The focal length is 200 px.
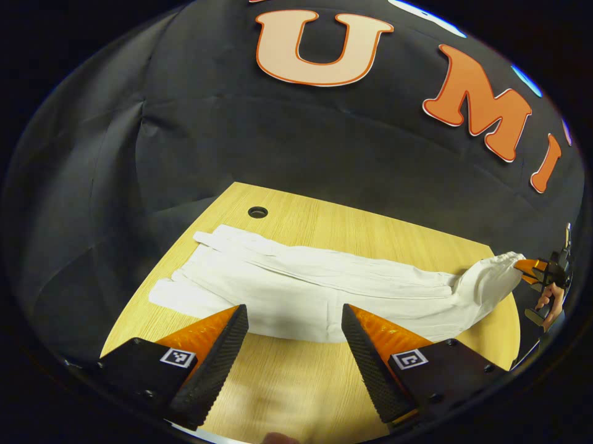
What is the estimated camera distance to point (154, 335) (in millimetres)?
220

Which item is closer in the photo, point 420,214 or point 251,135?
point 251,135

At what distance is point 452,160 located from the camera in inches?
15.79

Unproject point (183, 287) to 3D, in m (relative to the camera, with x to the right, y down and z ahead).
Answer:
(-0.220, 0.143, 0.318)

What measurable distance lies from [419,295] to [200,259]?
1.707ft

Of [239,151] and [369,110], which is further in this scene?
[239,151]

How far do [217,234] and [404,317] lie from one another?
48.5 cm

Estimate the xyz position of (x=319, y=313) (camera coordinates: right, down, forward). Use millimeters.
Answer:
(42, 192, 327)

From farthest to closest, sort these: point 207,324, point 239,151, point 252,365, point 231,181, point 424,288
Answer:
point 231,181, point 239,151, point 424,288, point 252,365, point 207,324

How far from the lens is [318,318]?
318 millimetres

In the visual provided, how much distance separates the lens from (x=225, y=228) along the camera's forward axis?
483mm

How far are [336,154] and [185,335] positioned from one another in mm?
545

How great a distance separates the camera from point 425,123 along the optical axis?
352 mm

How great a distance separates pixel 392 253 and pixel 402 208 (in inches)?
8.02

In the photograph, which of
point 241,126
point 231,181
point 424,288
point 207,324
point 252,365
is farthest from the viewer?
point 231,181

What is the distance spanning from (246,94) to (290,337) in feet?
2.038

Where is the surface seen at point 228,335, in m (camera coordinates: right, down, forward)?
(-0.040, 0.076, 0.094)

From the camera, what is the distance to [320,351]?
26.6cm

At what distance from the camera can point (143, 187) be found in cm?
48.1

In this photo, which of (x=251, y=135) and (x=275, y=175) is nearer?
(x=251, y=135)

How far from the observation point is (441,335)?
0.279 m

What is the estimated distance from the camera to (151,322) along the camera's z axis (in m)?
0.238

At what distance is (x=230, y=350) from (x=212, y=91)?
605 millimetres
